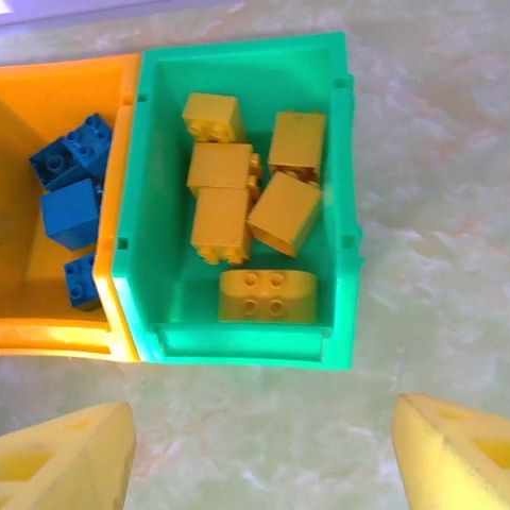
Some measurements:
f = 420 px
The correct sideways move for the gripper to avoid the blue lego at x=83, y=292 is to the right.
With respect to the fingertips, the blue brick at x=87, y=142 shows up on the left side of the frame.
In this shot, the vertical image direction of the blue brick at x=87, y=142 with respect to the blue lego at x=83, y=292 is up.
